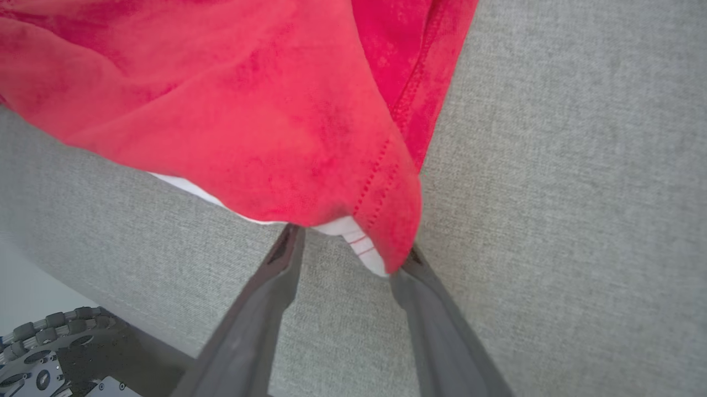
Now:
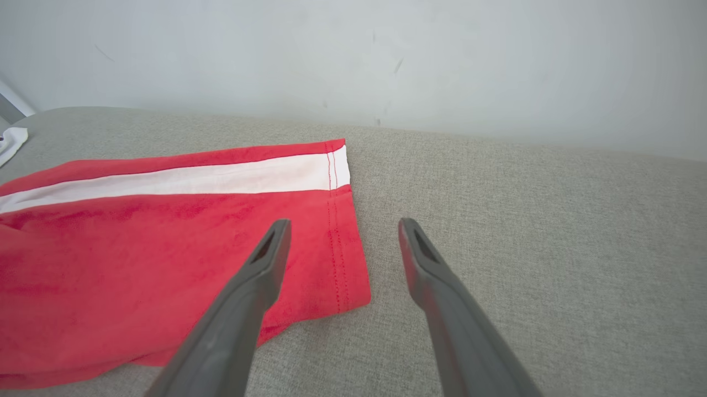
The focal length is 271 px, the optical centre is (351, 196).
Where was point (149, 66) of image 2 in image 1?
out of view
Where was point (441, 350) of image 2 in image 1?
on the gripper
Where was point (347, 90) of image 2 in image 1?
out of view
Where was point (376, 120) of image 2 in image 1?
out of view
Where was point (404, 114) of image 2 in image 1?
out of view
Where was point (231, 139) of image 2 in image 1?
out of view
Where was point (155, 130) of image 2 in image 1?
out of view
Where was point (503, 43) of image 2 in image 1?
out of view
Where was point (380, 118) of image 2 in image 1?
out of view
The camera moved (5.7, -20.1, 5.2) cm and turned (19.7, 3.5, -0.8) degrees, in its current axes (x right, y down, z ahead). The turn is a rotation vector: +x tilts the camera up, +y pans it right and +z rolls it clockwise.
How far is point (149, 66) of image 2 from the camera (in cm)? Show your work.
Match in image 1: out of view, so can't triangulate
Depth by eye ≈ 48.8 cm
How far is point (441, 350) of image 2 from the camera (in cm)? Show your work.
Match in image 1: it moves with the camera, so can't triangulate
Depth by eye ≈ 6.6 cm
